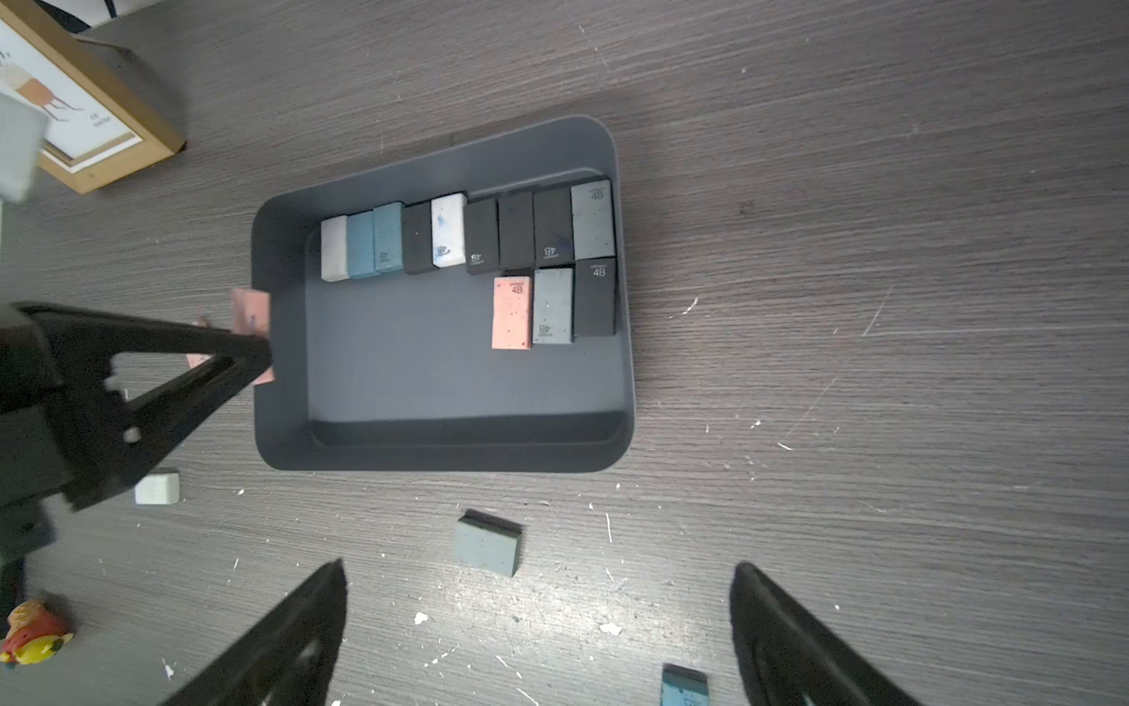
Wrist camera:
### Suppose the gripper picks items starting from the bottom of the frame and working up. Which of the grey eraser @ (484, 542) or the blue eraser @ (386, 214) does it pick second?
the blue eraser

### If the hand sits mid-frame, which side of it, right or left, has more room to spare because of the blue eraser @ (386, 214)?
right

